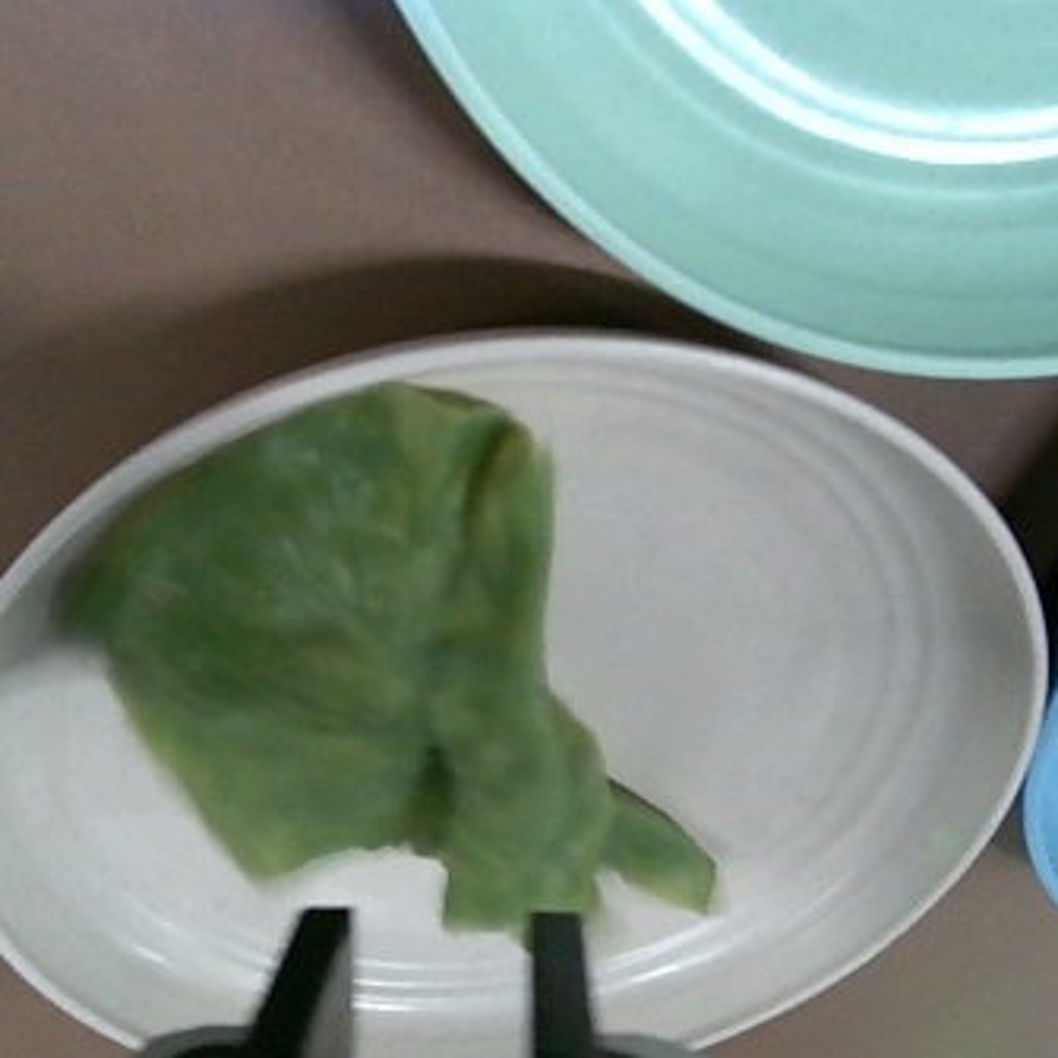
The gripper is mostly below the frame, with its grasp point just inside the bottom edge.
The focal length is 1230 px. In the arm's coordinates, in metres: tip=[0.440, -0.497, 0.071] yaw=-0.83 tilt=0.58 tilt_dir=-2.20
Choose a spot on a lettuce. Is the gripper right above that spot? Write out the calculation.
Lettuce: pixel (374, 639)
Going straight down, the gripper lands at: (407, 732)
Gap right in the picture ≈ -0.003 m
Gap up in the picture ≈ 0.019 m
Picture right, in the arm's axes = (cos(yaw), sin(yaw)) = (cos(-0.83), sin(-0.83)) = (0.675, -0.738)
Picture up, in the arm's axes = (-sin(yaw), cos(yaw)) = (0.738, 0.675)
Move = gap right · picture right + gap up · picture up = -0.003 · (0.675, -0.738) + 0.019 · (0.738, 0.675) = (0.012, 0.015) m
New position = tip + move = (0.440, -0.497) + (0.012, 0.015) = (0.452, -0.482) m
Length of the move = √(0.012² + 0.015²) = 0.019 m
Lined up (within 0.02 m)? 0.019 < 0.02, so yes
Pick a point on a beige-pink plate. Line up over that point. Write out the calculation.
Beige-pink plate: pixel (822, 607)
Going straight down, the gripper lands at: (407, 732)
Gap right in the picture ≈ 0.078 m
Gap up in the picture ≈ 0.005 m
Picture right, in the arm's axes = (cos(yaw), sin(yaw)) = (cos(-0.83), sin(-0.83)) = (0.675, -0.738)
Picture up, in the arm's axes = (-sin(yaw), cos(yaw)) = (0.738, 0.675)
Move = gap right · picture right + gap up · picture up = 0.078 · (0.675, -0.738) + 0.005 · (0.738, 0.675) = (0.056, -0.054) m
New position = tip + move = (0.440, -0.497) + (0.056, -0.054) = (0.496, -0.551) m
Length of the move = √(0.056² + (-0.054)²) = 0.078 m
Already lined up (within 0.02 m)? 0.078 ≥ 0.02, so no
